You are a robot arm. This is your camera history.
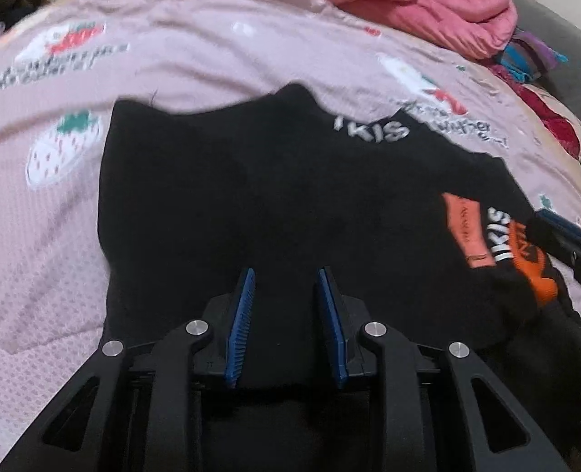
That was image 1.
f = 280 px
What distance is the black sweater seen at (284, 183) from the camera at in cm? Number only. 16.4
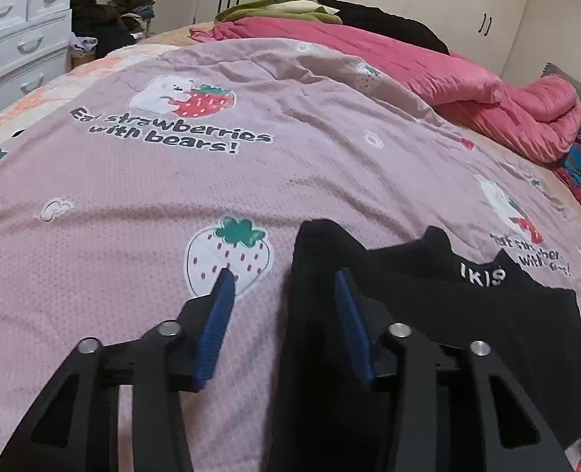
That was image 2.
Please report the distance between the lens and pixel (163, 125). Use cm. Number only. 28.2
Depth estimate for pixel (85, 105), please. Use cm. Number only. 27.6
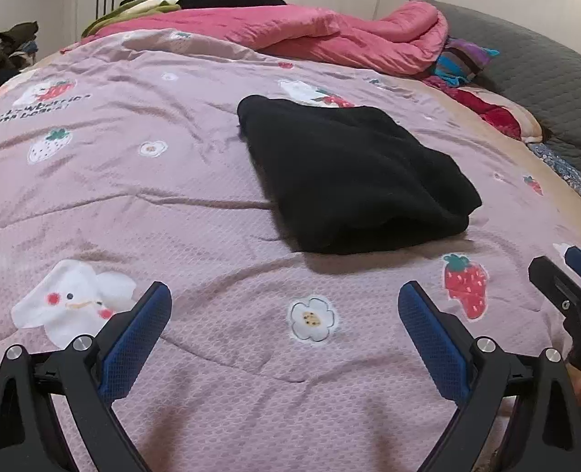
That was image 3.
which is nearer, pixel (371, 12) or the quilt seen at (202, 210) quilt seen at (202, 210)
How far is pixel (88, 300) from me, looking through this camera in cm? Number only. 13.7
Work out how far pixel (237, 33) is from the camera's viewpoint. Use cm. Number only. 64.8
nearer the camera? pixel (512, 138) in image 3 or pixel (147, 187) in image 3 pixel (147, 187) in image 3
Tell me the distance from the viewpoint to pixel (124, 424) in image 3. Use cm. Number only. 9.7
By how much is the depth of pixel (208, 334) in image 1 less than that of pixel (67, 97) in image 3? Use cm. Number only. 25.6
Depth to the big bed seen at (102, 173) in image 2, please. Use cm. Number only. 20.7
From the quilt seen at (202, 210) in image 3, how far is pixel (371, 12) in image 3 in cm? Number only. 309.9
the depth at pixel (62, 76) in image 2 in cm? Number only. 35.7
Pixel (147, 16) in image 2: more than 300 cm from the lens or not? No.
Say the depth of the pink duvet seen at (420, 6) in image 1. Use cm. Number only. 65.4
